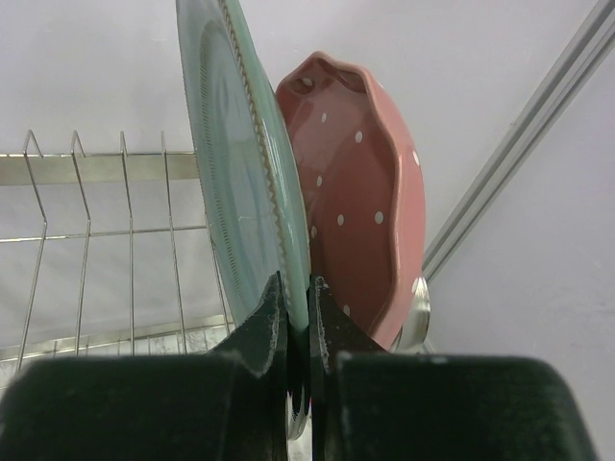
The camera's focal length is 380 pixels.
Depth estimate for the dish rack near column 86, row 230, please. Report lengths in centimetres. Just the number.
38.6
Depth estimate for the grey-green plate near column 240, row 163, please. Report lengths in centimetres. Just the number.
18.6
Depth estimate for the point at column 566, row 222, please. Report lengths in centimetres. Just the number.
45.6
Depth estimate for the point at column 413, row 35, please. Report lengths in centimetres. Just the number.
34.3
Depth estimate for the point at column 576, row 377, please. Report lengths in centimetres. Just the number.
46.7
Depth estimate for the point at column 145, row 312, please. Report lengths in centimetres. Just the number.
53.5
